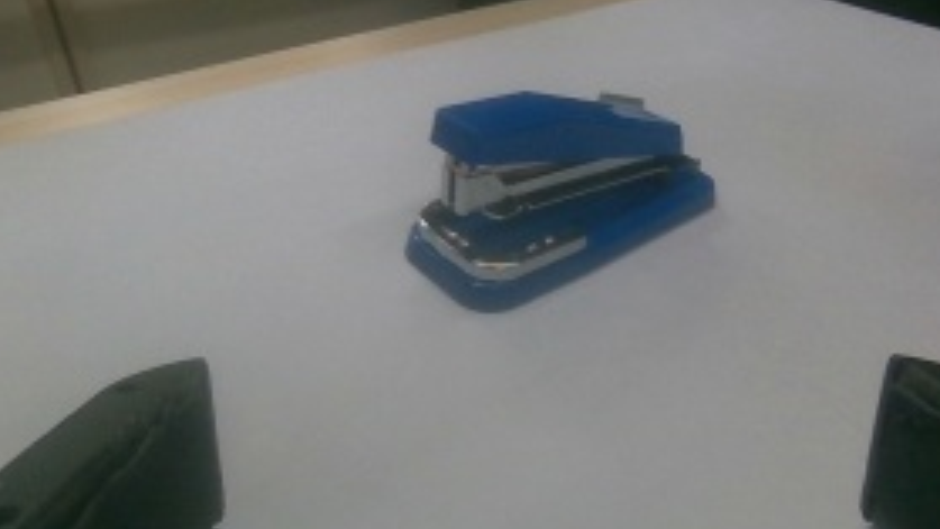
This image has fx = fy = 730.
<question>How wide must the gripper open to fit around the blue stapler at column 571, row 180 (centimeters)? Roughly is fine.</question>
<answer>Approx. 7 cm.</answer>
